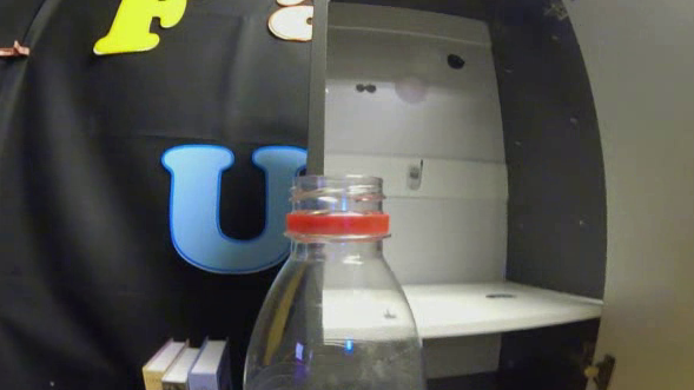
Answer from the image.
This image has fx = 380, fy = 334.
Q1. Please report the distance between the lens and the spot at (616, 331). Reply in plain English.
A1. Close to 0.324 metres.

Q2. Depth order question: does the spot at (190, 24) come after the spot at (436, 244) going away from the camera?
A2. yes

Q3. Where along the depth axis is the spot at (517, 219), counting from the camera? Reply in plain English.
A3. It's roughly 0.601 metres from the lens.

Q4. Tell me which of the spot at (147, 28) and the spot at (529, 88) is more distant from the lens. Reply in plain English.
A4. The spot at (147, 28) is further.

Q5. how far apart the spot at (436, 244) and the spot at (616, 331)
Reply in plain English.
A5. approx 0.337 metres

